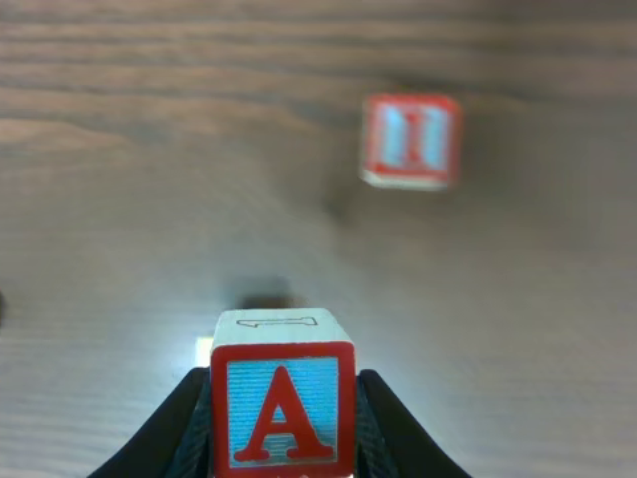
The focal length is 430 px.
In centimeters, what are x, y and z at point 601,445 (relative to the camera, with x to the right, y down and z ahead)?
(11.7, 8.5, 18.7)

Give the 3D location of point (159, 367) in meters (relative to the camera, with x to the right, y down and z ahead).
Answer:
(-0.076, 0.061, 0.200)

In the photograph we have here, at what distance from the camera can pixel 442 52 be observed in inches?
7.42

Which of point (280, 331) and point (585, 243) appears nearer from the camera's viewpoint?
point (280, 331)

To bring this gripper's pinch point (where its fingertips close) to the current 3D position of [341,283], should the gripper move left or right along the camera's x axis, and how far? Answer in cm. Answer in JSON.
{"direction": "right", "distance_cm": 1.9}

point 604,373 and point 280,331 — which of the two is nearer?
point 280,331

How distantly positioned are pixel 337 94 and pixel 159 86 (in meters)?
0.084

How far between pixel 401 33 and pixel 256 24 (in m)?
0.065

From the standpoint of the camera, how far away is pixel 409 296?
19.2 centimetres

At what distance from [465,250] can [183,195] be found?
0.420 ft

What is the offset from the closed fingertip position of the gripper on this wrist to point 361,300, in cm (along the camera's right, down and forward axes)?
(2.8, -0.7, 9.9)

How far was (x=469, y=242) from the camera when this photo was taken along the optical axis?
19.0 centimetres

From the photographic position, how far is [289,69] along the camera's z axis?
0.193 m

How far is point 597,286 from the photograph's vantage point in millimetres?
187

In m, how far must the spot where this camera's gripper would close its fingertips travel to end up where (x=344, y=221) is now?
0.109

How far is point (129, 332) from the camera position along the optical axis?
7.91 inches

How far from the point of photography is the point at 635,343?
0.186 m

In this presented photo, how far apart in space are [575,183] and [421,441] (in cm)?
16.0

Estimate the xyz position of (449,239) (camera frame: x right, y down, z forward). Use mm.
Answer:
(55, 0, 190)

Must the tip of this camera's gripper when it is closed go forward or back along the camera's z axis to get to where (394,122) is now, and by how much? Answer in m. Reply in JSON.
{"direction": "forward", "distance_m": 0.065}

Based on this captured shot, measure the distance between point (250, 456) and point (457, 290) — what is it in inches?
5.20

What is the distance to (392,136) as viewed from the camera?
0.160 m

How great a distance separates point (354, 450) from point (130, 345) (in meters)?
0.152

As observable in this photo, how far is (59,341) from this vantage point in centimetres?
20.4
